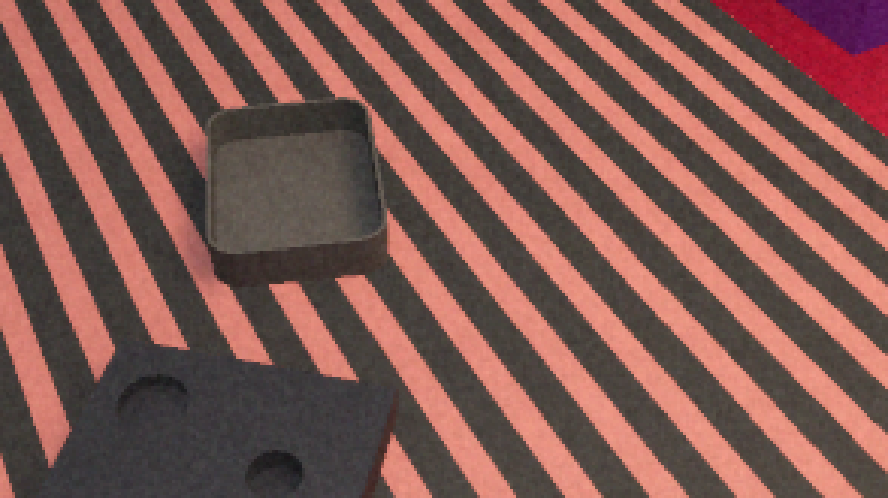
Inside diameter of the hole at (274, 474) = 2.1 cm
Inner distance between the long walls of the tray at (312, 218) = 7.4 cm
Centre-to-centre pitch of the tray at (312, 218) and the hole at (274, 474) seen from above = 16.1 cm
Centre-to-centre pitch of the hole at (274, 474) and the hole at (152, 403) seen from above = 5.8 cm
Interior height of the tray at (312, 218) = 1.9 cm
